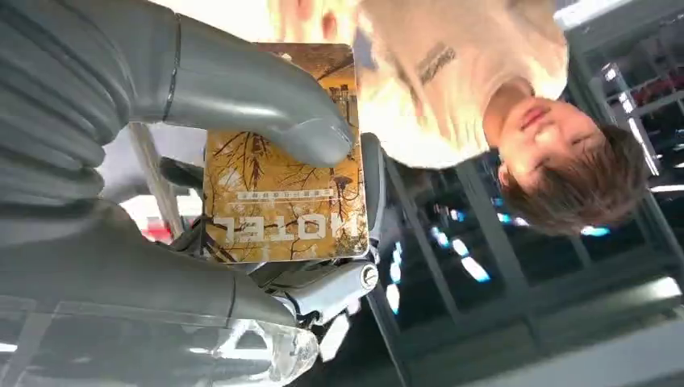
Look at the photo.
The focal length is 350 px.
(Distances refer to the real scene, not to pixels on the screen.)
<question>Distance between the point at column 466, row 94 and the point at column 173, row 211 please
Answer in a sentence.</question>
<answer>The actual distance between the point at column 466, row 94 and the point at column 173, row 211 is close to 41.7 inches.</answer>
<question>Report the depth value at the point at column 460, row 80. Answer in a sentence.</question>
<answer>The picture puts the point at column 460, row 80 at a depth of 27.1 inches.</answer>
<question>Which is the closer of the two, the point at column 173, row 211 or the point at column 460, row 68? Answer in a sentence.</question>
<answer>Measured from the camera, the closer of the point at column 173, row 211 and the point at column 460, row 68 is the point at column 460, row 68.</answer>
